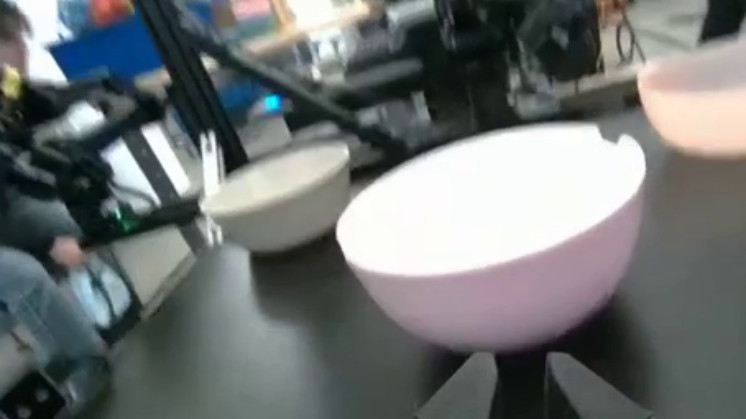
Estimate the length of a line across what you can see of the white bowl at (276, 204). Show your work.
True size ≈ 15.1 cm
Edges: (215, 222), (349, 182)
Size in the image = √((349 - 215)² + (222 - 182)²) = 140 px
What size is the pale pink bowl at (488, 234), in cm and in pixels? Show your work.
True size ≈ 16.3 cm
Edges: (365, 287), (638, 196)
Size in the image = √((638 - 365)² + (287 - 196)²) = 288 px
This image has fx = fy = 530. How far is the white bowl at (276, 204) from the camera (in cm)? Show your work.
Distance from the camera = focal length · true size / size in the image = 530 · 15.1 / 140 = 57.2 cm
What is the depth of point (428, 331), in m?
0.325
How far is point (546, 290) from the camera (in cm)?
29.0
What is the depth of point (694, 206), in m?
0.451
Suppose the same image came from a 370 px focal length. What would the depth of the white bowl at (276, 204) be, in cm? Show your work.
Distance from the camera = focal length · true size / size in the image = 370 · 15.1 / 140 = 39.9 cm
